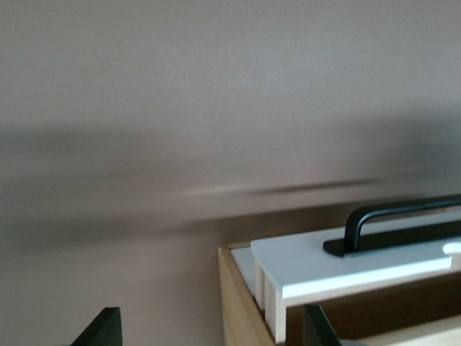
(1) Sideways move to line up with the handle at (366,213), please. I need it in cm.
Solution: 11.9 to the right
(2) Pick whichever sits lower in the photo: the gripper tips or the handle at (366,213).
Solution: the gripper tips
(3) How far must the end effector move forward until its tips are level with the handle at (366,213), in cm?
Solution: 9.1
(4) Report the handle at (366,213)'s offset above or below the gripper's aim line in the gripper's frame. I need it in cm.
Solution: 3.9 up
